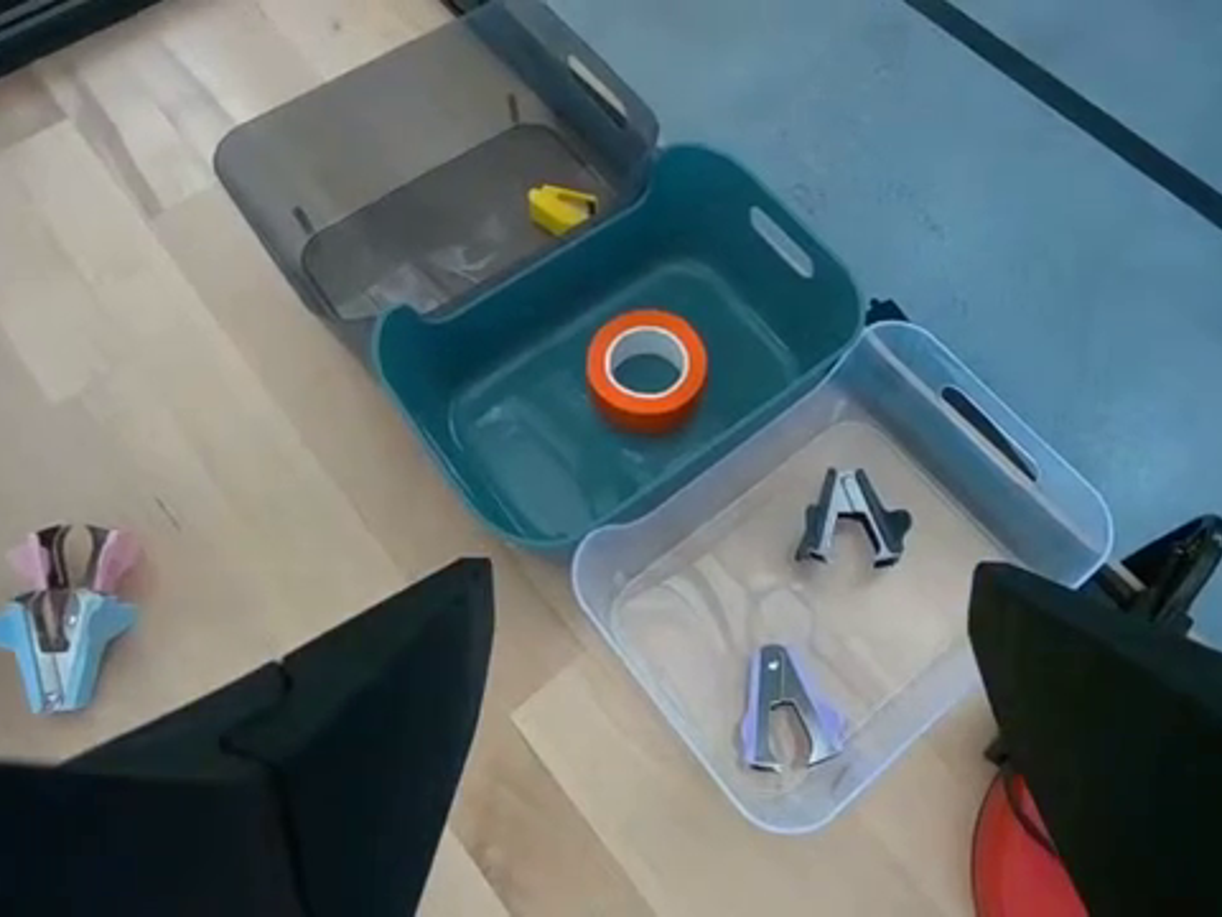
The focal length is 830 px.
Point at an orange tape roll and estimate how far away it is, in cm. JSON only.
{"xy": [647, 332], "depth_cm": 43.4}
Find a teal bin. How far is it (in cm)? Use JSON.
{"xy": [709, 255], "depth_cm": 46.1}
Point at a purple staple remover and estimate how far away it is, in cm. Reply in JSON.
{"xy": [777, 689], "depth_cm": 37.5}
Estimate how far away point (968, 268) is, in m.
1.433
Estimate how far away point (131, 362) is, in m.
0.451
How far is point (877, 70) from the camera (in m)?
1.617
